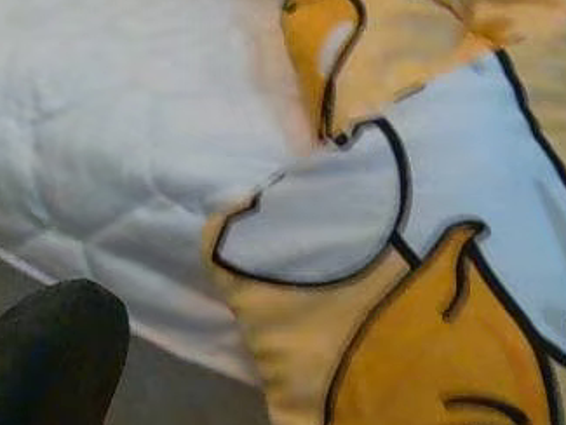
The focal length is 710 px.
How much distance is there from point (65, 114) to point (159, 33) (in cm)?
12.8

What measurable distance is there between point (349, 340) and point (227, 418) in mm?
187

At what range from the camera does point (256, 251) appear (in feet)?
1.291

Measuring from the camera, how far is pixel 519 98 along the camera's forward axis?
0.373m

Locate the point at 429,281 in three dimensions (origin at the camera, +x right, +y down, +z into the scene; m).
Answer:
(0.069, 0.033, 0.331)

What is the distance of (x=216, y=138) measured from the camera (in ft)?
1.643

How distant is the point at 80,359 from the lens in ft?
0.280

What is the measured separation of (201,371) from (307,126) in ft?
0.601

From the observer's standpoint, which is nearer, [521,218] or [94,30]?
[521,218]

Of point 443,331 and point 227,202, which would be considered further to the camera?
point 227,202

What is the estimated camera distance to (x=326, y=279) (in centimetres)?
36.3

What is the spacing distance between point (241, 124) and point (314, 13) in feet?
0.300

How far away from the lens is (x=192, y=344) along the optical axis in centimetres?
48.1

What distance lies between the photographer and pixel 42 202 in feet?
1.792

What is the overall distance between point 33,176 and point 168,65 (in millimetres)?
141

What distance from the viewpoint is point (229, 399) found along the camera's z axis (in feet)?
1.570

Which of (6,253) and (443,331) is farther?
(6,253)

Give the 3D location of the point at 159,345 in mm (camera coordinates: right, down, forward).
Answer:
(-87, 94, 496)

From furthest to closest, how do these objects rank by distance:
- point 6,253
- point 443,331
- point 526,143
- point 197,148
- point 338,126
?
point 6,253, point 197,148, point 338,126, point 526,143, point 443,331

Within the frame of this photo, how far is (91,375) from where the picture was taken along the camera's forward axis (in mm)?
89

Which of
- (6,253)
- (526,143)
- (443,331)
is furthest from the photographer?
(6,253)

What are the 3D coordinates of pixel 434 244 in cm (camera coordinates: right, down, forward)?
(7.2, 1.6, 33.8)

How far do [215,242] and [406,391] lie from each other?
0.490 feet
